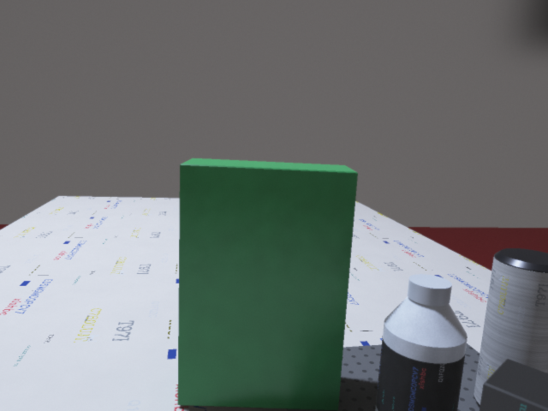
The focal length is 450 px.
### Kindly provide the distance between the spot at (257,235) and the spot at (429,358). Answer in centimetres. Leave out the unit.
14.7

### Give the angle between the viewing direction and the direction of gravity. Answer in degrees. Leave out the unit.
79

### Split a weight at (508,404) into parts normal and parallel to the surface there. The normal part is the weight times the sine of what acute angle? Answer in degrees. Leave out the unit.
0

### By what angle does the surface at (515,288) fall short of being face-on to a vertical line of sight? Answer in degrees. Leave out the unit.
90

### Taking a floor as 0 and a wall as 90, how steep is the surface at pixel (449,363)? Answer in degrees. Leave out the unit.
89

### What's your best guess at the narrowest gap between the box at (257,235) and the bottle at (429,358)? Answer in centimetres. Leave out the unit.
2.9

